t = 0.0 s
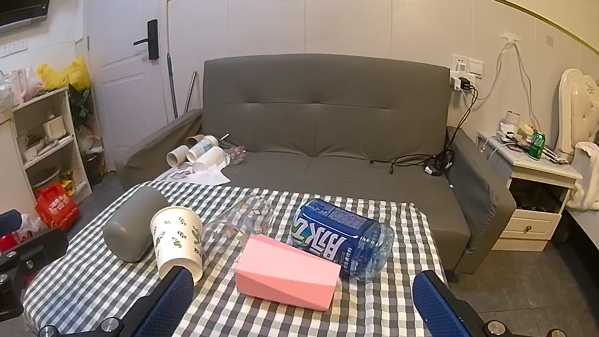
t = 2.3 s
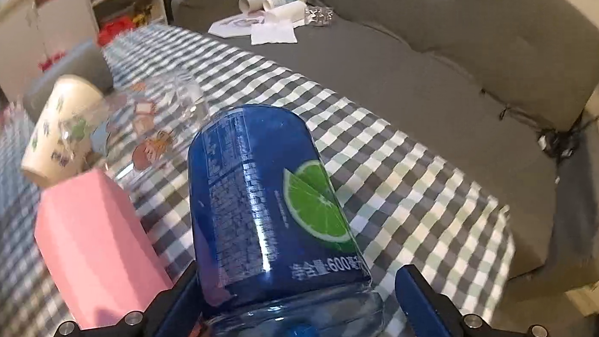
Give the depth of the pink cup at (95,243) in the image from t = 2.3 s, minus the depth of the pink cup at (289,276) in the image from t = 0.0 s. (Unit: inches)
-6.2 inches
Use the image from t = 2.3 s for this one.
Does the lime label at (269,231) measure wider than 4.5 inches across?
no
